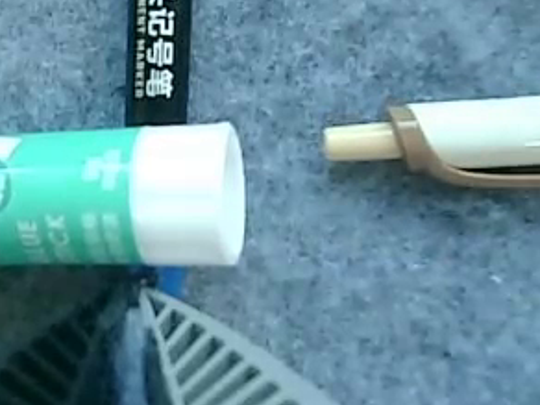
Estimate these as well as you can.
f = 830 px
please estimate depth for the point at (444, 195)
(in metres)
~0.140 metres
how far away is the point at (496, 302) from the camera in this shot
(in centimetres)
~14.0 centimetres
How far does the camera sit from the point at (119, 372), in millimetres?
~122 millimetres
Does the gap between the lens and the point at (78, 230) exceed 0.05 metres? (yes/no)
yes
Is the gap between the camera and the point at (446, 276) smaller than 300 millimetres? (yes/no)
yes
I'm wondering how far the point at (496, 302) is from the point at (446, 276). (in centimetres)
~0.9 centimetres
